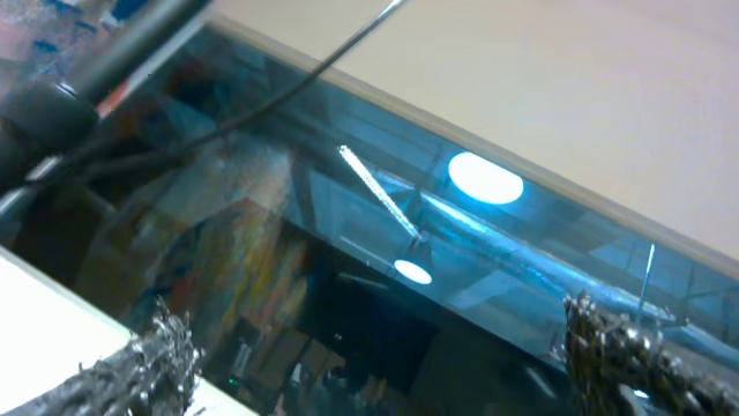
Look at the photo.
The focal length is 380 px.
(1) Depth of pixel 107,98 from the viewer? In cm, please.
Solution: About 18.4 centimeters.
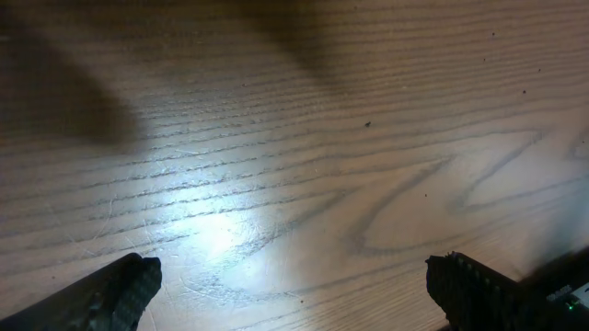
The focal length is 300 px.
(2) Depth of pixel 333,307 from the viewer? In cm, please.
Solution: About 22.1 centimeters.
